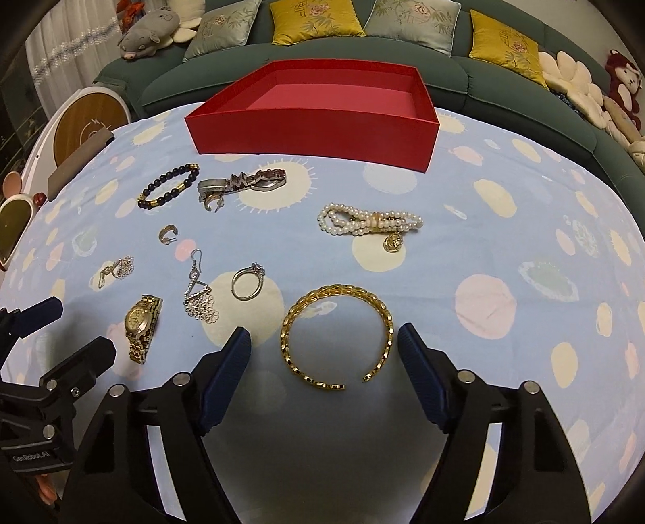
Compare the spot at <135, 364> with the spot at <421, 110>: which one is closer to the camera?
the spot at <135, 364>
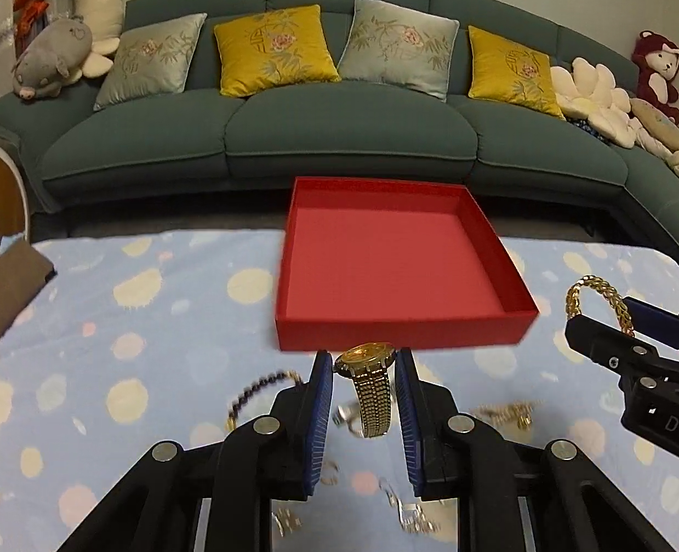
Compare the spot at <347, 426> with the spot at <270, 343>: which one is closer to the camera?
the spot at <347, 426>
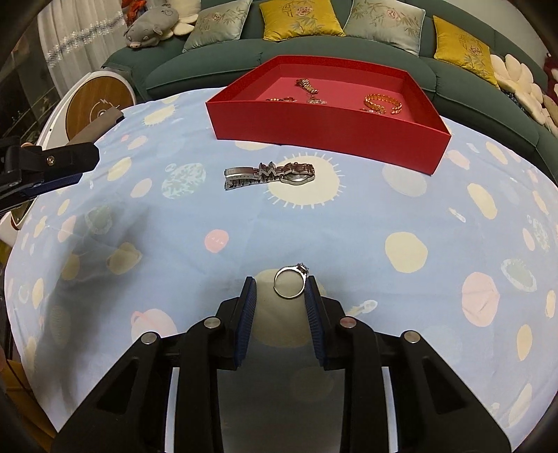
Compare the spot at <378, 230> with the spot at <321, 348>: which one is closer to the camera?
the spot at <321, 348>
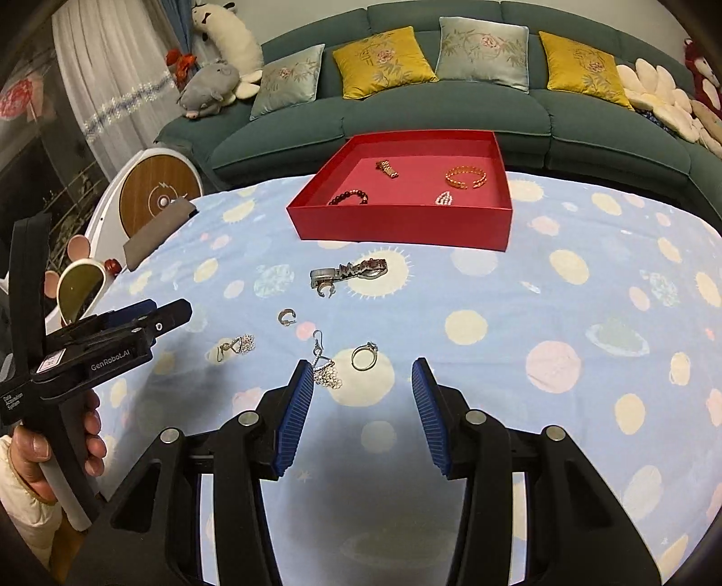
Compare the spot at <176, 288> with the spot at <435, 507>: which one is closer to the camera?
the spot at <435, 507>
